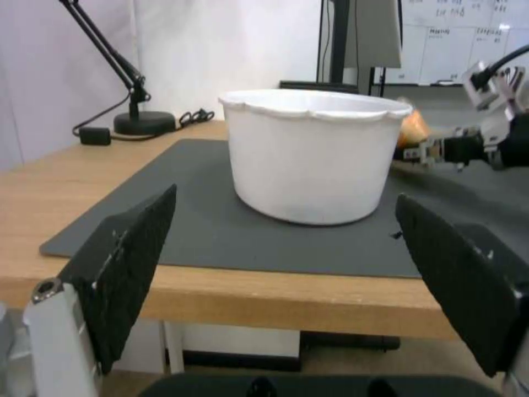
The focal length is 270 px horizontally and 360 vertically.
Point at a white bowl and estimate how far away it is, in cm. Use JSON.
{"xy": [311, 152], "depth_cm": 26.3}
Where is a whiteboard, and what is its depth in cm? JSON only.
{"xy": [449, 35], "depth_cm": 258.9}
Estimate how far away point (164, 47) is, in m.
0.81
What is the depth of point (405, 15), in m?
2.56
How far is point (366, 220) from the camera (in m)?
0.31
